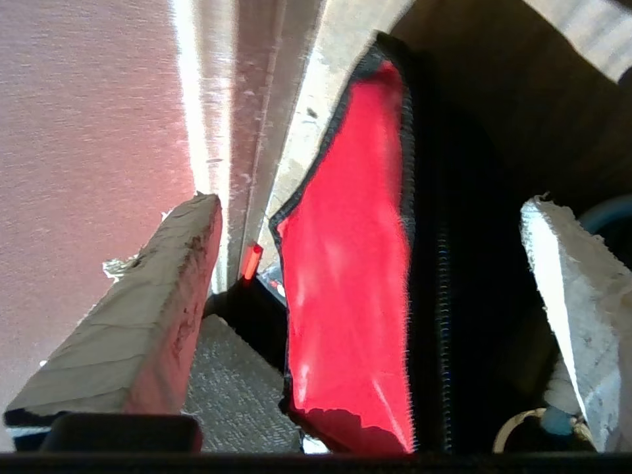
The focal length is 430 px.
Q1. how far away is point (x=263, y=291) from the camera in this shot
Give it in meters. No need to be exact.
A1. The depth is 0.76 m.

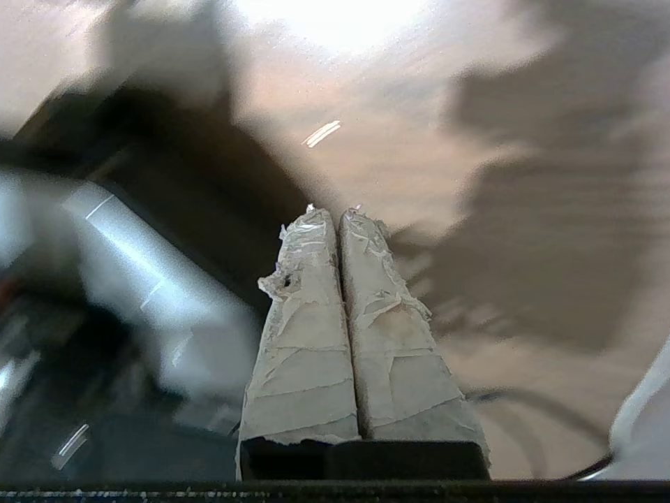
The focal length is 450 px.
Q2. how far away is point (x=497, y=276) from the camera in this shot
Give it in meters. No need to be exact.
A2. The depth is 0.56 m.

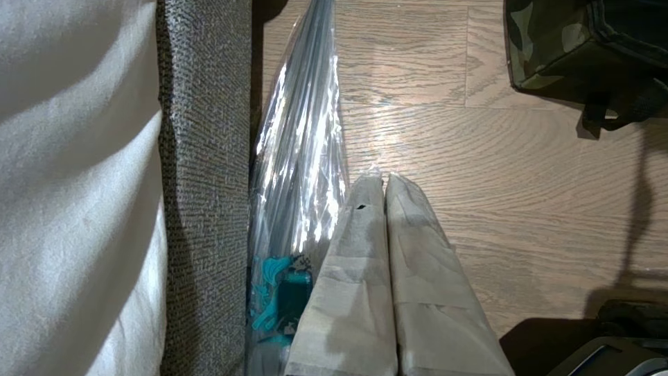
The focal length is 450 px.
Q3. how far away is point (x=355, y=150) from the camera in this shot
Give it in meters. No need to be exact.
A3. The depth is 0.60 m.

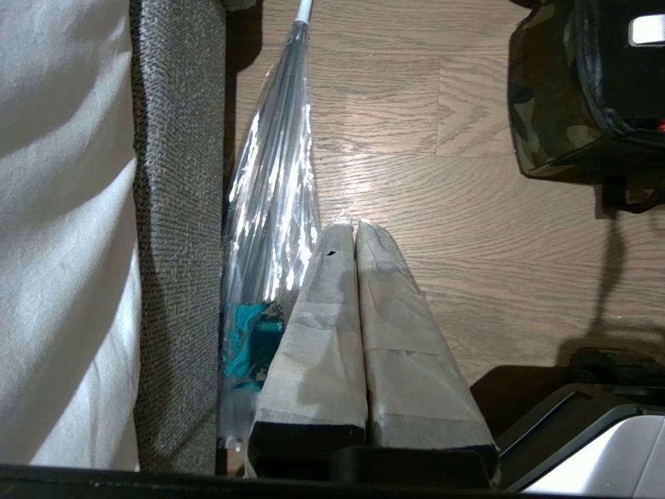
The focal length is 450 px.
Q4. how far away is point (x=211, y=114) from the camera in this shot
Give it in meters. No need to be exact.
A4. The depth is 0.42 m.

